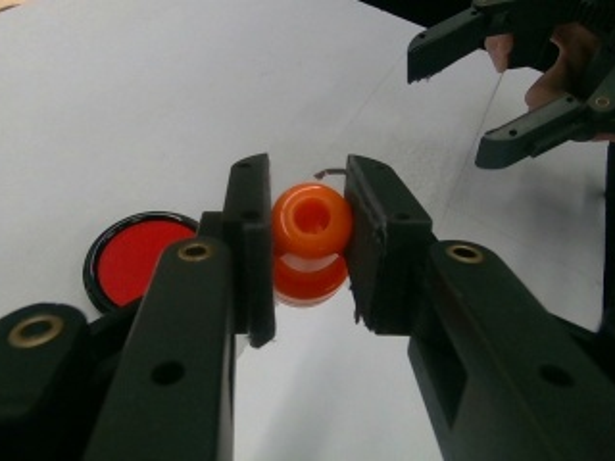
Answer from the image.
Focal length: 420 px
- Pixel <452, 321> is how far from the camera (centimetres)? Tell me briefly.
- Along the camera's viewing axis, pixel <452, 321> is 7 centimeters out.
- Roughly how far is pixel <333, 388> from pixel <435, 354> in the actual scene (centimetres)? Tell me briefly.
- The straight-line distance between pixel <333, 388> and pixel <435, 354> is 13 centimeters.
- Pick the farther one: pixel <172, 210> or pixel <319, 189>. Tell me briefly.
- For pixel <172, 210> versus pixel <319, 189>, the deeper object is pixel <172, 210>.
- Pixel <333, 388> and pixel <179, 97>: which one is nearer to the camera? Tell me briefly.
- Of pixel <333, 388> and pixel <179, 97>, the shallower in depth is pixel <333, 388>.
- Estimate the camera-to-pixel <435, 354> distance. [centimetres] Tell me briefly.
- Measured from the camera, pixel <435, 354> is 8 centimeters away.
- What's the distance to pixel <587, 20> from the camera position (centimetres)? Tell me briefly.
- Pixel <587, 20> has a depth from the camera of 21 centimeters.
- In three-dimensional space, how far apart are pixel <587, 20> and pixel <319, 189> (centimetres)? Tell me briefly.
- The distance of pixel <587, 20> from pixel <319, 189> is about 20 centimeters.
